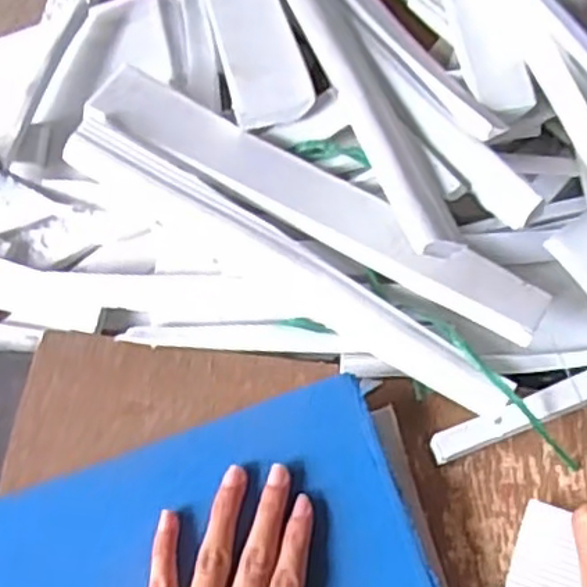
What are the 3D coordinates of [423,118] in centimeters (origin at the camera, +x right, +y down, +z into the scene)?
(7.6, -10.2, 47.9)

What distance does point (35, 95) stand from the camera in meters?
0.519

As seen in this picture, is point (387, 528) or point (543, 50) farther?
point (543, 50)

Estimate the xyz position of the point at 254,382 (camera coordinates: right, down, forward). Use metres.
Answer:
(-0.022, 0.051, 0.481)

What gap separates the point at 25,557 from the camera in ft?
1.443

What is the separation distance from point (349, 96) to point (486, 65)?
89mm

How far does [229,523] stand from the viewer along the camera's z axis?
16.35 inches

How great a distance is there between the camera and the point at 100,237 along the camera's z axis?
526 millimetres

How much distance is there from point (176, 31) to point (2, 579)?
1.176 feet

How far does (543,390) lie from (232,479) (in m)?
0.176

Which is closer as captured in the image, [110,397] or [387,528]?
[387,528]

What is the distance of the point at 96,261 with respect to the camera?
0.527 metres

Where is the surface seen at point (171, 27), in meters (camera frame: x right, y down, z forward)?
(-0.083, -0.182, 0.571)

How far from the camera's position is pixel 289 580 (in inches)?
15.69

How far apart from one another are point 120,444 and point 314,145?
207 millimetres

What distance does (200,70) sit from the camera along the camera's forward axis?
1.761 ft

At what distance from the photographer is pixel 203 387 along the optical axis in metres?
0.483

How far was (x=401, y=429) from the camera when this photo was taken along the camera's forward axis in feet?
1.481

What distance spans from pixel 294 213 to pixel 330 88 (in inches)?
3.13

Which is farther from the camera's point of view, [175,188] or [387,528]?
[175,188]

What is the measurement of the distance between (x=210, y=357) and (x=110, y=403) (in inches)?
2.47
